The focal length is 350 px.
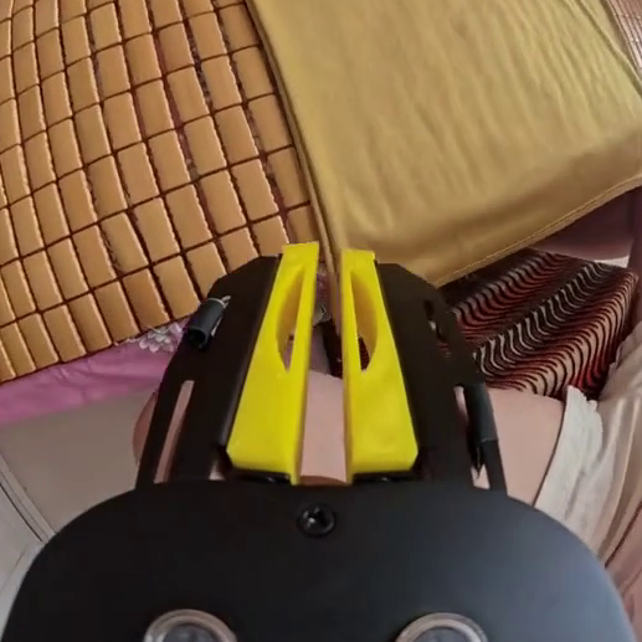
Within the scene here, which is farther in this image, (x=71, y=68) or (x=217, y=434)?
(x=71, y=68)

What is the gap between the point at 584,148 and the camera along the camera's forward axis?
300mm

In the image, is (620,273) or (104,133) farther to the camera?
(620,273)

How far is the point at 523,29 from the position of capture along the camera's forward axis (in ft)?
0.845

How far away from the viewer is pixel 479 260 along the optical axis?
0.327m

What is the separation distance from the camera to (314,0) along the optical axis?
0.720ft

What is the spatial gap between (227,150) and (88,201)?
122 millimetres

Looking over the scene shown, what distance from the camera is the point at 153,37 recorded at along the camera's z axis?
208 mm

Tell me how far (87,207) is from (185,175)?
87 mm

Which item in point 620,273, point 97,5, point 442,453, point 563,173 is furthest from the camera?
point 620,273

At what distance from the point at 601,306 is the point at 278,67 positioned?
484 mm

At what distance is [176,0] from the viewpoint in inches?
7.89

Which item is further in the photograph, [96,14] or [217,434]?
[96,14]

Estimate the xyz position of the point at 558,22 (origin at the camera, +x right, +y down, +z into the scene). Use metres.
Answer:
(0.304, -0.355, 0.263)

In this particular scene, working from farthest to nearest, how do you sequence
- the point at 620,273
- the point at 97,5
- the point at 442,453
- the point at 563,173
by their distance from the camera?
the point at 620,273, the point at 563,173, the point at 97,5, the point at 442,453

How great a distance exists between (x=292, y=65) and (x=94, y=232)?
213 millimetres

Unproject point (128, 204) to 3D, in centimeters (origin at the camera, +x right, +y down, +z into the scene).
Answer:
(-15.5, -8.6, 24.2)

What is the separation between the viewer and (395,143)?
0.867ft

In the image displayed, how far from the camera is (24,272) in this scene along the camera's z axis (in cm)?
23.6

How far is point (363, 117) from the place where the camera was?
254 mm

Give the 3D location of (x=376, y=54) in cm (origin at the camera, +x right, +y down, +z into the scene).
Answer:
(4.9, -23.0, 24.2)

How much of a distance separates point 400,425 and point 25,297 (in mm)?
320

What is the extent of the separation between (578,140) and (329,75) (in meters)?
0.299
